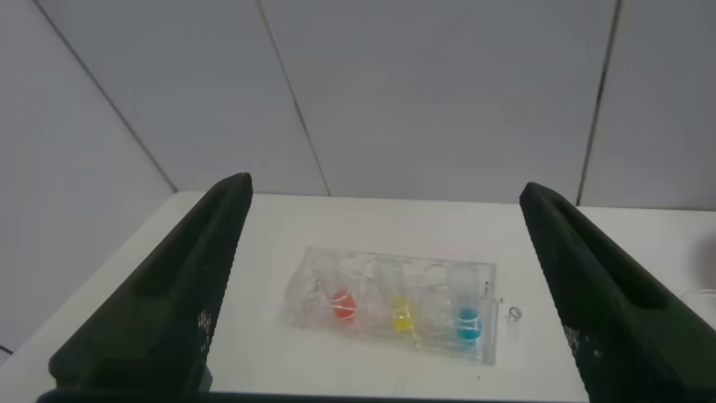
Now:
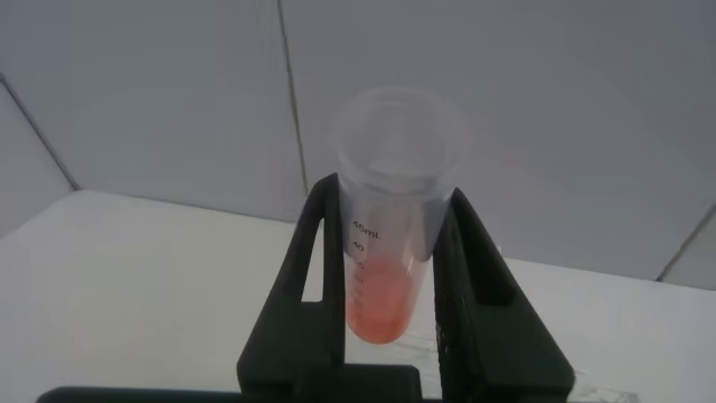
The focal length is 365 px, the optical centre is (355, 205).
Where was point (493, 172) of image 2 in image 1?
[436, 143]
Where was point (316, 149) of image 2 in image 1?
[319, 143]
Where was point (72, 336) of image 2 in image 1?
hidden
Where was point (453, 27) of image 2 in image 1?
[380, 55]
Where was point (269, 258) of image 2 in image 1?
[301, 221]
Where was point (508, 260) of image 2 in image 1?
[466, 204]
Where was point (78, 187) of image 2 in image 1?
[177, 189]
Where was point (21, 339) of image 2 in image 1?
hidden
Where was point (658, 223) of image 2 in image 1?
[559, 163]
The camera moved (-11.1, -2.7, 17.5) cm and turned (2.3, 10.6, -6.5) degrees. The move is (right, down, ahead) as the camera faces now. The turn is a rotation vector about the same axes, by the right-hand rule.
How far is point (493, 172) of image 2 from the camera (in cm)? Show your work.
Match in image 1: (436, 143)
Lens distortion: small
Corrected for the turn = (436, 143) rotated by (-2.3, -10.6, 6.5) degrees = (372, 165)
Disparity in x = 372 − 493 = -121 px
Pixels from centre = 372 − 355 = 17 px
Depth = (focal length × move right − pixels from centre × move ahead) / disparity = (365 × (-11.1) − 17 × 17.5) / (-121) = (-4051.5 − 297.5) / (-121) = -4349 / (-121) = 35.9 cm
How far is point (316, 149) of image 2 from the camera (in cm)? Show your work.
Match in image 1: (319, 143)
Lens distortion: small
Corrected for the turn = (319, 143) rotated by (-2.3, -10.6, 6.5) degrees = (256, 148)
Disparity in x = 256 − 316 = -60 px
Pixels from centre = 256 − 355 = -99 px
Depth = (focal length × move right − pixels from centre × move ahead) / disparity = (365 × (-11.1) − (-99) × 17.5) / (-60) = (-4051.5 − (-1732.5)) / (-60) = -2319 / (-60) = 38.6 cm
